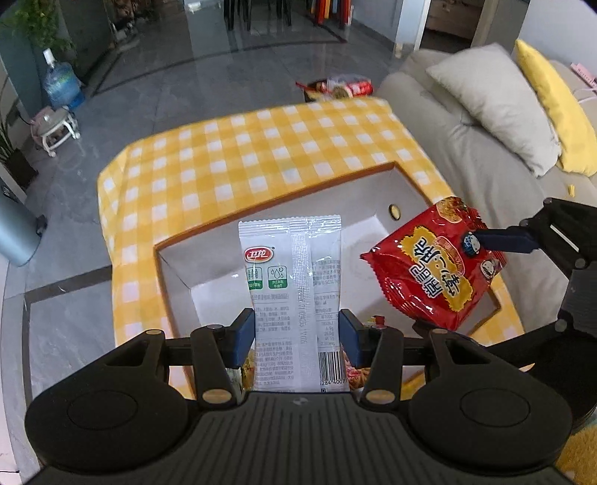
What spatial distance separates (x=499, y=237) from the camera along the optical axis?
0.521ft

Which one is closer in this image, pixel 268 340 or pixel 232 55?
pixel 268 340

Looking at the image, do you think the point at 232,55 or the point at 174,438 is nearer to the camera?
the point at 174,438

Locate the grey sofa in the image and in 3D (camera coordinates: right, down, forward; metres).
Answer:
(466, 149), at (0.405, -0.246, 0.560)

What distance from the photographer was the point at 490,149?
1.755 ft

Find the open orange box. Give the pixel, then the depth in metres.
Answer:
(218, 255), 0.311 metres

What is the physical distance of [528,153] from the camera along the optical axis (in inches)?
18.60

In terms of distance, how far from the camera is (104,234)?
19.96 inches

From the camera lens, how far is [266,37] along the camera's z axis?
1.783 meters

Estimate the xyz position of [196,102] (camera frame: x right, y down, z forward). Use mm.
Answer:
(-545, -782, 1257)

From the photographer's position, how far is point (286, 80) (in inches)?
53.99

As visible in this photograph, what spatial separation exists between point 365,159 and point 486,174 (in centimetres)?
32.1

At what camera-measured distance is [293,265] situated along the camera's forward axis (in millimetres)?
150

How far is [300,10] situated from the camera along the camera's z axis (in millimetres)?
2287

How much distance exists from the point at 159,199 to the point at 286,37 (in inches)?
84.01

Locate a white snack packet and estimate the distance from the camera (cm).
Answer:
(294,283), 14.9 cm

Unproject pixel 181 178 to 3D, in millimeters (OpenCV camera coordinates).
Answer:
(-202, -122, 436)

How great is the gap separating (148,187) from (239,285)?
0.257 meters

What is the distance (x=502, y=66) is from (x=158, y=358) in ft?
3.040

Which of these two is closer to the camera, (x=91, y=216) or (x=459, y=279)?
(x=459, y=279)

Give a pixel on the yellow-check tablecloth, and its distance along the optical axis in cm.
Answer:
[243,157], 46.2 cm
